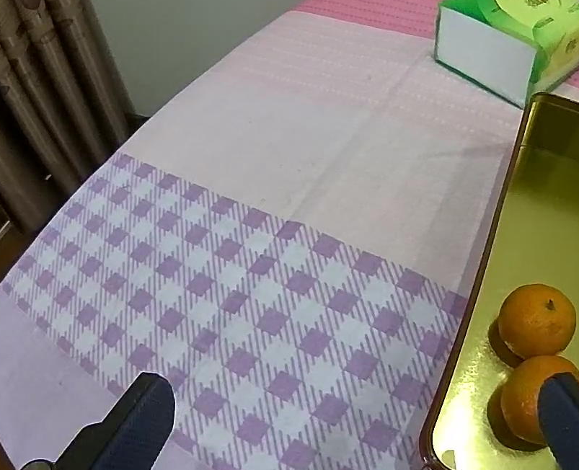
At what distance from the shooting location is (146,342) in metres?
0.230

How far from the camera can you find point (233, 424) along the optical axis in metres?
0.197

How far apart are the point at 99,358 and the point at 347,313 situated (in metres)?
0.141

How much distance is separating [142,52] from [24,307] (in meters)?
0.818

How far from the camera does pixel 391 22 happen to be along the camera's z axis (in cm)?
40.9

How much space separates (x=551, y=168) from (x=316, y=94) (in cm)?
18.6

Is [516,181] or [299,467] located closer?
[299,467]

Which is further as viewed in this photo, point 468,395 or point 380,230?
point 380,230

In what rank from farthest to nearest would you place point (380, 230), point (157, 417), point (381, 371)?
point (380, 230) > point (381, 371) > point (157, 417)

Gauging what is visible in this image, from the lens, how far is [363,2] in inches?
17.56

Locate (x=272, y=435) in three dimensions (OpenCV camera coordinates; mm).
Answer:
(-10, 92, 191)

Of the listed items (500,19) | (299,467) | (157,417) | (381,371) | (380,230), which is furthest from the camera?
(500,19)

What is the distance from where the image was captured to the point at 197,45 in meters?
0.803

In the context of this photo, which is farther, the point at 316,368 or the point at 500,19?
the point at 500,19

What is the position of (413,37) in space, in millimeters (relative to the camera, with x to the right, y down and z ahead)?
(113, -191, 385)

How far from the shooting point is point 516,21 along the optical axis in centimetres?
27.4

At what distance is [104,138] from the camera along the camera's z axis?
1093 mm

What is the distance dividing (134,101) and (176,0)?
1.357 feet

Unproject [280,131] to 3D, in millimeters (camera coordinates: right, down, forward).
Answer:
(-8, -75, 318)

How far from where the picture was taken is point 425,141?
0.292m

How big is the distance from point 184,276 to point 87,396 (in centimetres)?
9.0

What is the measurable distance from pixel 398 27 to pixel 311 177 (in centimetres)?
22.7

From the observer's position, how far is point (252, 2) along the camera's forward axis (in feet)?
2.149
